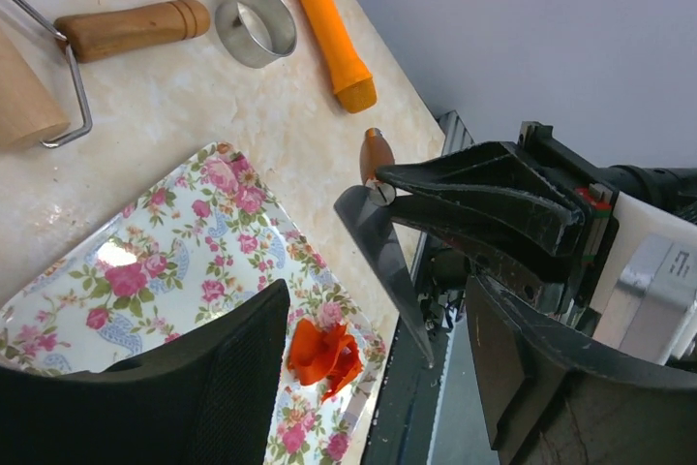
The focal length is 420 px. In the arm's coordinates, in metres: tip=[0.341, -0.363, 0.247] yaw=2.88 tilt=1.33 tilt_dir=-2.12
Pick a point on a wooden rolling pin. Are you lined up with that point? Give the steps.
Wooden rolling pin: pixel (104, 34)
Going straight down, the gripper lands at: (134, 328)
Gap right in the picture ≈ -0.066 m
Gap up in the picture ≈ 0.186 m
Picture right, in the arm's axes = (cos(yaw), sin(yaw)) = (cos(2.88), sin(2.88)) = (-0.966, 0.259)
Picture up, in the arm's axes = (-sin(yaw), cos(yaw)) = (-0.259, -0.966)
Move = gap right × picture right + gap up × picture up = -0.066 × (-0.966, 0.259) + 0.186 × (-0.259, -0.966) = (0.016, -0.197) m
Target = tip + move = (0.341, -0.363) + (0.016, -0.197) = (0.357, -0.560) m
Length of the move = √(0.016² + (-0.197)²) = 0.198 m
Lined up (within 0.02 m)? 0.198 ≥ 0.02, so no
